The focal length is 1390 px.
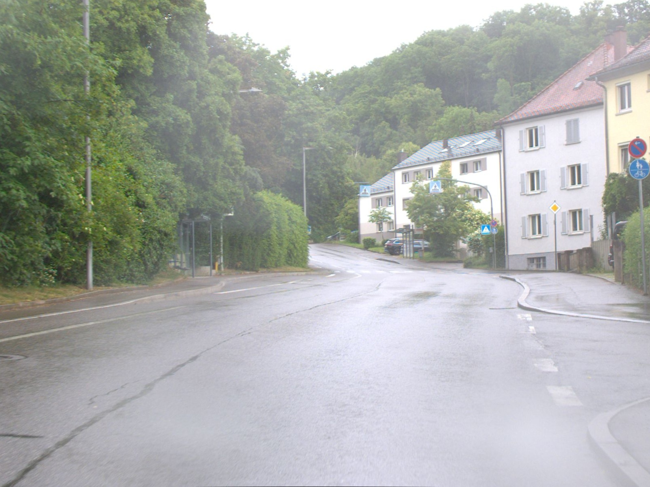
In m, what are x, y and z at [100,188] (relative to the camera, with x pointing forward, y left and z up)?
(32.11, 5.19, 1.27)

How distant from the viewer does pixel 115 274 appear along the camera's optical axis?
1305 inches

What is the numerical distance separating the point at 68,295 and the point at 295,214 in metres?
49.5

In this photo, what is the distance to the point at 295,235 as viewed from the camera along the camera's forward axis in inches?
3077

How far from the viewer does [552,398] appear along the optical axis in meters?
12.7

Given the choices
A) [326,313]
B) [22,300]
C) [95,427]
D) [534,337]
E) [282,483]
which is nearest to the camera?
[282,483]

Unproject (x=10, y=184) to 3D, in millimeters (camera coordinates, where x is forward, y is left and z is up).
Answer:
(27077, 6136, 1137)

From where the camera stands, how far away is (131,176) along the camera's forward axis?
36.2 m

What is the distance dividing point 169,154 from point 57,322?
65.8ft

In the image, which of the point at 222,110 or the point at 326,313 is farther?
the point at 222,110

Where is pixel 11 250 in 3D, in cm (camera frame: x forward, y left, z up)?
(2728, 615, -13)

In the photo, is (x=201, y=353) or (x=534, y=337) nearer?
(x=201, y=353)

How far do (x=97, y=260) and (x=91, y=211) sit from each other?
1.16m

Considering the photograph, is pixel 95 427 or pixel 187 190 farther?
pixel 187 190

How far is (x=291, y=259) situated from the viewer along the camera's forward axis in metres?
77.6

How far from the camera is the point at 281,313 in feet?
81.5

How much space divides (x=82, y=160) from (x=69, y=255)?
218 cm

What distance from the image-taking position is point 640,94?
6356cm

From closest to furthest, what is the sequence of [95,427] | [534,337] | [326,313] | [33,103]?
[95,427], [534,337], [326,313], [33,103]

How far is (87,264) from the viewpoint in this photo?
32.4 m

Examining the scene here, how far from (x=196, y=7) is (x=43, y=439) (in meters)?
34.4

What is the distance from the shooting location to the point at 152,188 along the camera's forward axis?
3340 centimetres

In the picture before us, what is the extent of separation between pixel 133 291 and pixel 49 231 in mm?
3369
